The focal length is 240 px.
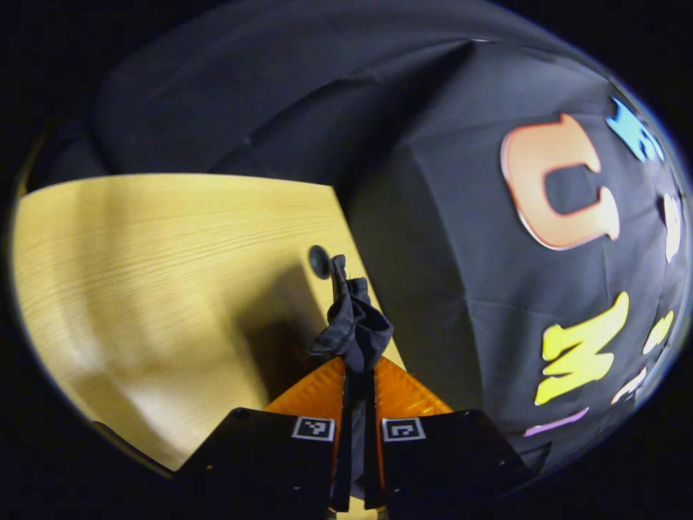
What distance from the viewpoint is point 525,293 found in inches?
13.49

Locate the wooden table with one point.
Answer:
[143,289]

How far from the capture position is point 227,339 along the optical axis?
0.16 metres

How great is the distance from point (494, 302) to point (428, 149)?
34.9 centimetres

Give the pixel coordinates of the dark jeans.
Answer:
(354, 325)

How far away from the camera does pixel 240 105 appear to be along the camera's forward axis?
34.4cm

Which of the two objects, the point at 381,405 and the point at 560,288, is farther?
the point at 560,288

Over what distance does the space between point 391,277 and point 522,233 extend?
0.908 ft

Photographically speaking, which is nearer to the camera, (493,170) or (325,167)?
(493,170)

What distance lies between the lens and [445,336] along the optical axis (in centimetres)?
42.5

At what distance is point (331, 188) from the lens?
1.528ft

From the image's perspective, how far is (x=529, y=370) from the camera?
365mm

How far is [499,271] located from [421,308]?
0.578ft

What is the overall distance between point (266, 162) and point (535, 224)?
23.32 inches

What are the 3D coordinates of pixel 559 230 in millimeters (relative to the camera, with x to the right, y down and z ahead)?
(401, -69, 296)

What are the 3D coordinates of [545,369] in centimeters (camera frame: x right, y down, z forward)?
(49.3, 31.4, 35.1)

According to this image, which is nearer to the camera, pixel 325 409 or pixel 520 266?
pixel 325 409

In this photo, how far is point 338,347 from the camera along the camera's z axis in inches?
4.46

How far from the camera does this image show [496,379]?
1.318 feet
